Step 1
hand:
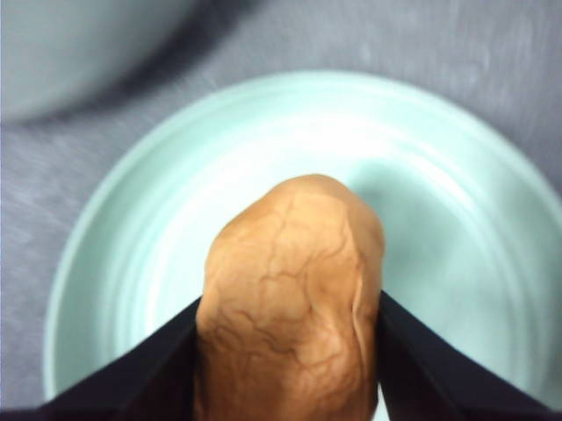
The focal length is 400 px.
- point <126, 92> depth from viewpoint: 215 mm.
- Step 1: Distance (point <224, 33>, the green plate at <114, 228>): 117 mm.
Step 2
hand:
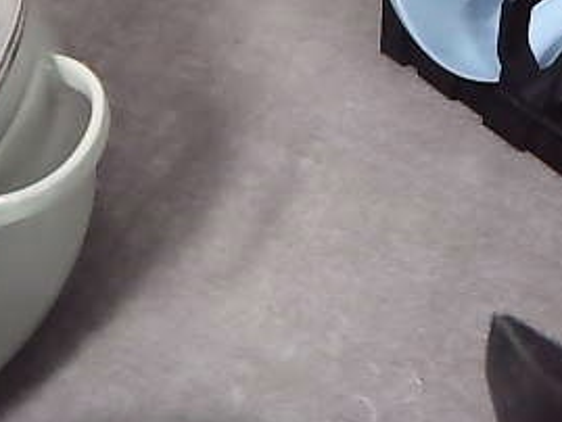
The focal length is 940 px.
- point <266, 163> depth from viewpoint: 453 mm.
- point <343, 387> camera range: 388 mm.
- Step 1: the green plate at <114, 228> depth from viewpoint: 175 mm.
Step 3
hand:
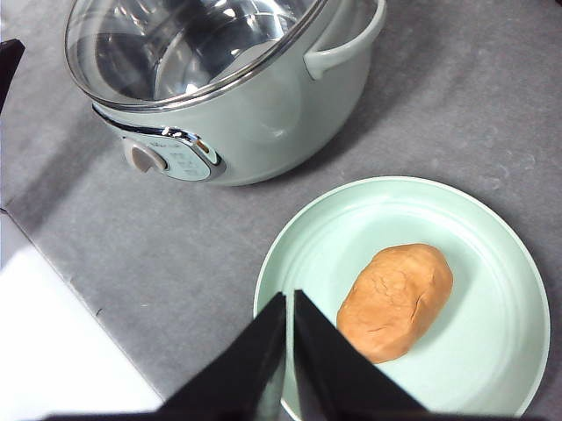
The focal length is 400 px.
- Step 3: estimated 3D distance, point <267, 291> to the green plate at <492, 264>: 167 mm.
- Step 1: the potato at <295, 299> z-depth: 88 mm.
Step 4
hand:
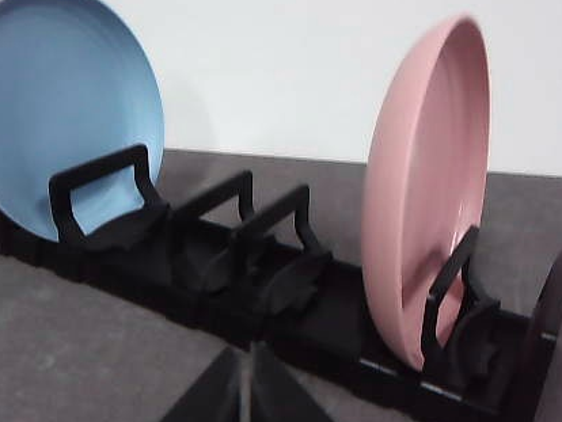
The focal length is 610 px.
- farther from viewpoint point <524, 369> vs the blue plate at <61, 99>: The blue plate at <61, 99>.
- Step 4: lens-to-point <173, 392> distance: 348 mm.
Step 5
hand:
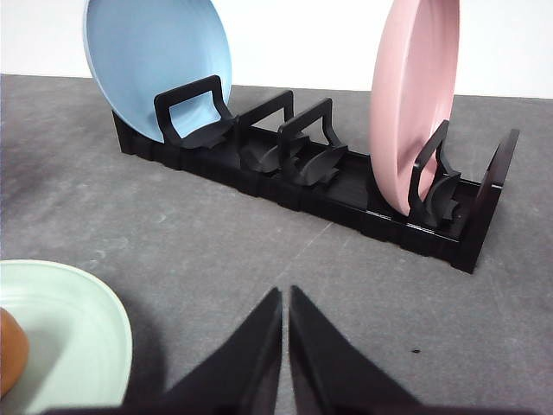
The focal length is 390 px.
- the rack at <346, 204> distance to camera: 346 mm.
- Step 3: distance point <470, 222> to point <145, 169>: 260 mm.
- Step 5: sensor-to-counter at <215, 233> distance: 343 mm.
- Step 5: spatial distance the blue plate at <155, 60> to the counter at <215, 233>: 239 mm.
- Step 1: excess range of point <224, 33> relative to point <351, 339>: 125 mm.
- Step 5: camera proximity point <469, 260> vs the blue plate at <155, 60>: Point <469, 260>.
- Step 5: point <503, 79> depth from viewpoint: 656 mm.
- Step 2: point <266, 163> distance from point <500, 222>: 109 mm.
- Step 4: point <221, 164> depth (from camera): 703 mm.
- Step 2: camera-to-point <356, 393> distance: 386 mm.
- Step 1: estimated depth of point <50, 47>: 160 mm.
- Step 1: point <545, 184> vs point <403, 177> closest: Point <545, 184>.
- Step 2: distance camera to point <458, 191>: 439 mm.
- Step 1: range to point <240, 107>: 173 mm.
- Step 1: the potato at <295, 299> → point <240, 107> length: 109 mm.
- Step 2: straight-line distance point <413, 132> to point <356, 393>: 136 mm.
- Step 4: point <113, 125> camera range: 531 mm.
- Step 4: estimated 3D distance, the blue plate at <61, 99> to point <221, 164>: 243 mm.
